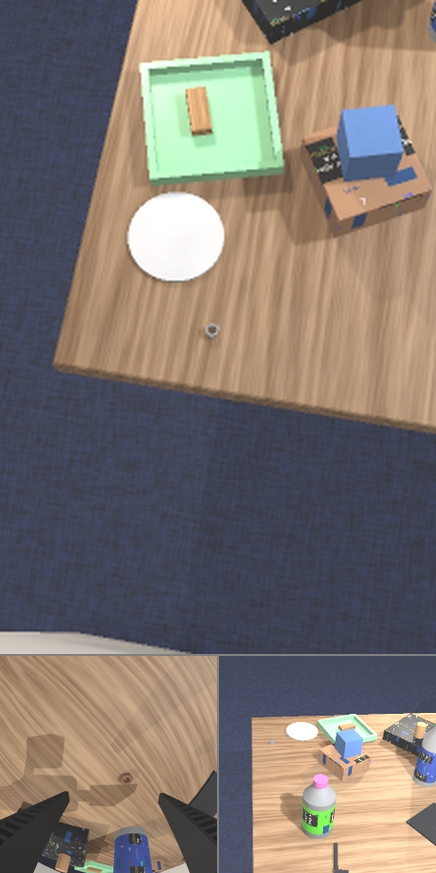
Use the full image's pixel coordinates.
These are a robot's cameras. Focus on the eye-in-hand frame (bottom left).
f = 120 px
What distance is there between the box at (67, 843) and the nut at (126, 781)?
The vector from the box at (67, 843) to the nut at (126, 781) has a length of 0.159 m.
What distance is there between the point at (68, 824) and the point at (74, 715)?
The vector from the point at (68, 824) to the point at (74, 715) has a length of 0.190 m.
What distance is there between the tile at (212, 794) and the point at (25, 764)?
The vector from the tile at (212, 794) to the point at (25, 764) has a length of 0.311 m.
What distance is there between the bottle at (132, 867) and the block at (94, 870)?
The vector from the bottle at (132, 867) to the block at (94, 870) has a length of 0.328 m.
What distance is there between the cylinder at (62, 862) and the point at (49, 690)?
The vector from the cylinder at (62, 862) to the point at (49, 690) has a length of 0.308 m.
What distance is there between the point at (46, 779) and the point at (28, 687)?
The vector from the point at (46, 779) to the point at (28, 687) has a length of 0.130 m.
